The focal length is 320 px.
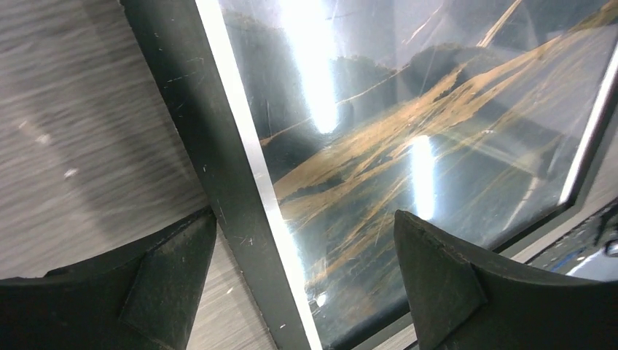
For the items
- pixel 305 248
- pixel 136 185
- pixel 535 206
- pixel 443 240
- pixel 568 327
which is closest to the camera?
pixel 568 327

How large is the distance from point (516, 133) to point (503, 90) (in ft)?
0.15

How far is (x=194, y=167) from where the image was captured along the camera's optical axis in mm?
131

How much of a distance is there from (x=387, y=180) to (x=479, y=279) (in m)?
0.12

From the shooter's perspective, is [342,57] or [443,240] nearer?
[443,240]

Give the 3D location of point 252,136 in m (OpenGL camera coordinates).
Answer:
(-0.024, 0.017, -0.136)

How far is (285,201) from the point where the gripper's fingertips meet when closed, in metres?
0.02

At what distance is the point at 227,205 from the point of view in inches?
5.76

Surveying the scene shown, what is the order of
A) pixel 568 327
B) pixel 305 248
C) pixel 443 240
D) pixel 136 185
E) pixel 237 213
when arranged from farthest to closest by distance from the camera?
pixel 305 248 → pixel 237 213 → pixel 136 185 → pixel 443 240 → pixel 568 327

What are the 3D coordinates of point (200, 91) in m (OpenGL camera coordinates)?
(-0.041, 0.032, -0.118)

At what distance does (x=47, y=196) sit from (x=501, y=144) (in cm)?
25.8

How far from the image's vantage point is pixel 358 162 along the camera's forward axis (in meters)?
0.17

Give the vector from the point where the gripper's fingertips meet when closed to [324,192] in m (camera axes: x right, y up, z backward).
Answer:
(0.011, 0.010, -0.021)

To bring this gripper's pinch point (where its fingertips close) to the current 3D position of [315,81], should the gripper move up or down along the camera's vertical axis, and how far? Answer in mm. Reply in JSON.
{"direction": "up", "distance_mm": 60}

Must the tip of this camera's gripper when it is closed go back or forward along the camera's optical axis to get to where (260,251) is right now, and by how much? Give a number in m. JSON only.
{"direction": "forward", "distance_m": 0.019}

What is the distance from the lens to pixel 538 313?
0.06 metres

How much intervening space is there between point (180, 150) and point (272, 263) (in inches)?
3.26

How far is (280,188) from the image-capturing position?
0.511 ft

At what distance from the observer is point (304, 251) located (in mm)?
184

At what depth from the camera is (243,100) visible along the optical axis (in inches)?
5.01

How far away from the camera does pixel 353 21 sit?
132 millimetres

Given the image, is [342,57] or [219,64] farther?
[342,57]

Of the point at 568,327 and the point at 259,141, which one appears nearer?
the point at 568,327

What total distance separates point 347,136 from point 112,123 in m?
0.10

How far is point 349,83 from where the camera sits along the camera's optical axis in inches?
5.73

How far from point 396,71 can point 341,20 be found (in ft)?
0.13

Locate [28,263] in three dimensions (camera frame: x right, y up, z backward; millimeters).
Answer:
(-110, -34, -123)
